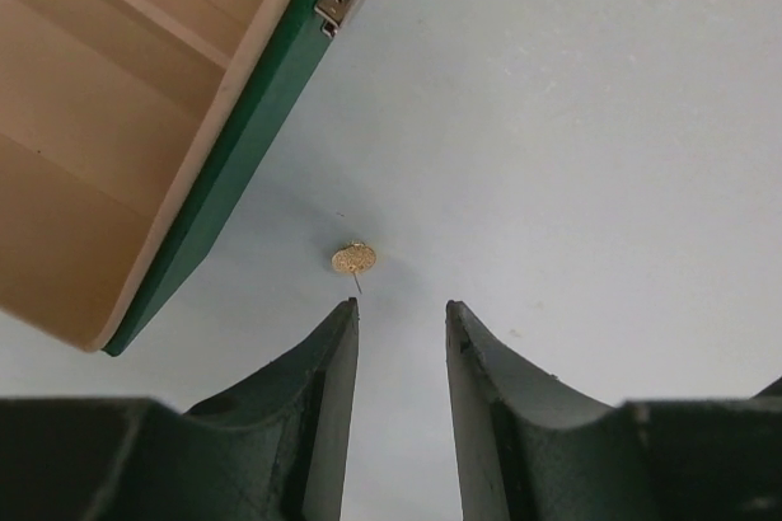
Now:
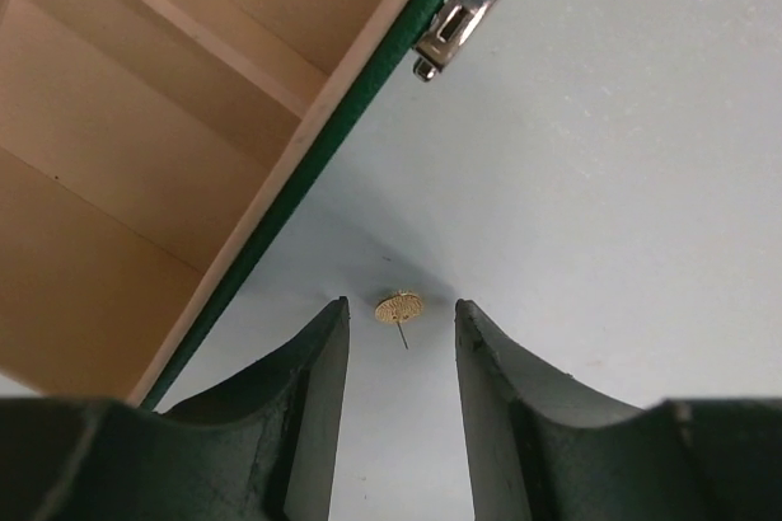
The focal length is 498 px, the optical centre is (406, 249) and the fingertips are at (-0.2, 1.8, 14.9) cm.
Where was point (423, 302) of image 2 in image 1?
[375, 252]
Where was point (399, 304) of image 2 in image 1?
[353, 254]
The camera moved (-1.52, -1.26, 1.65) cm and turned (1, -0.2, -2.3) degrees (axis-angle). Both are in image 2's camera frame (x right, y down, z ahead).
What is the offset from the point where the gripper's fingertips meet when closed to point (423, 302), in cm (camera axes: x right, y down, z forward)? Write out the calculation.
Match in image 1: (375, 252)
Lens distortion: small
Without the rotation = (375, 252) rotated by (-1, 0.2, 2.3) degrees = (376, 259)
Disparity in x = 376 - 423 = -47 px
Pixels from centre = 376 - 406 = -30 px
Depth = (focal length × move right - pixels from centre × move ahead) / disparity = (498 × (-1.52) - (-30) × 1.65) / (-47) = (-756.96 - (-49.5)) / (-47) = -707.46 / (-47) = 15.1 cm
Right of the camera = (x - centre x) × depth / focal length = (423 - 406) × 15.1 / 498 = 0.5 cm
Down from the camera = (y - centre y) × depth / focal length = (302 - 249) × 15.1 / 498 = 1.6 cm
From the fingertips = (right, down, depth) - fingertips = (0.5, 1.6, 15.1) - (-0.2, 1.8, 14.9) = (0.7, -0.2, 0.2) cm
Would closing now pinch that exact spot? yes
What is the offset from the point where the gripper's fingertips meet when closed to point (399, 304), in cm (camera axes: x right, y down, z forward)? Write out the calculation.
Match in image 1: (353, 254)
Lens distortion: small
Without the rotation = (353, 254) rotated by (-1, 0.2, 2.3) degrees = (354, 261)
Disparity in x = 354 - 399 = -45 px
Pixels from centre = 354 - 406 = -52 px
Depth = (focal length × move right - pixels from centre × move ahead) / disparity = (498 × (-1.52) - (-52) × 1.65) / (-45) = (-756.96 - (-85.8)) / (-45) = -671.16 / (-45) = 14.9 cm
Right of the camera = (x - centre x) × depth / focal length = (399 - 406) × 14.9 / 498 = -0.2 cm
Down from the camera = (y - centre y) × depth / focal length = (304 - 249) × 14.9 / 498 = 1.6 cm
From the fingertips = (right, down, depth) - fingertips = (-0.2, 1.6, 14.9) - (-0.2, 1.8, 14.9) = (0.0, -0.2, 0.0) cm
Would closing now pinch that exact spot? yes
